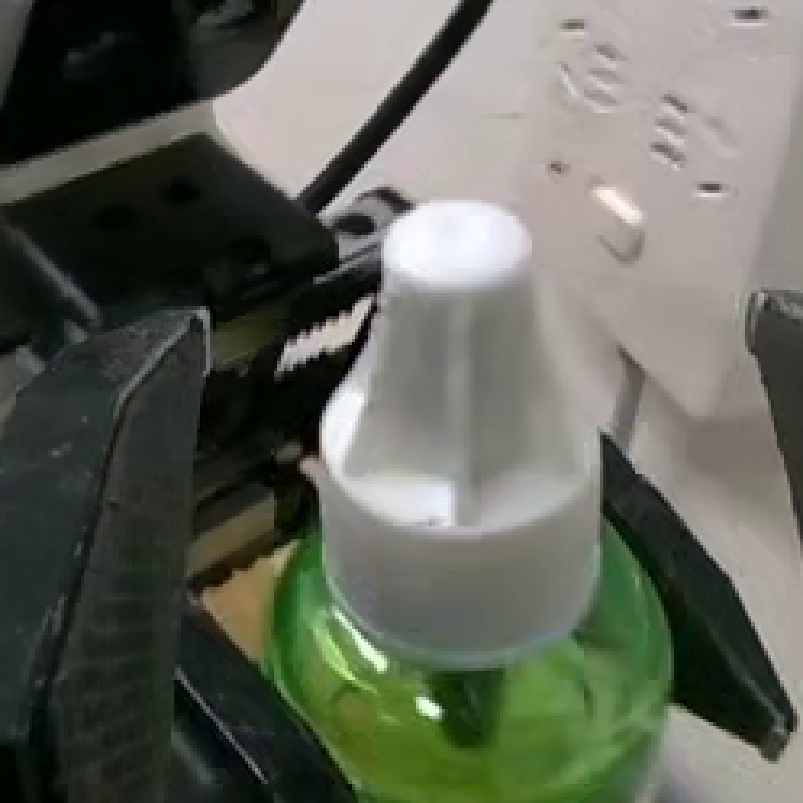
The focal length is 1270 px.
the tiny white dome cap tip-to-tip length	4.5 cm
the tiny white dome cap - width	2.6 cm
the bottle at column 465, row 627 to the tiny white dome cap at column 459, row 456 straight line	1.8 cm
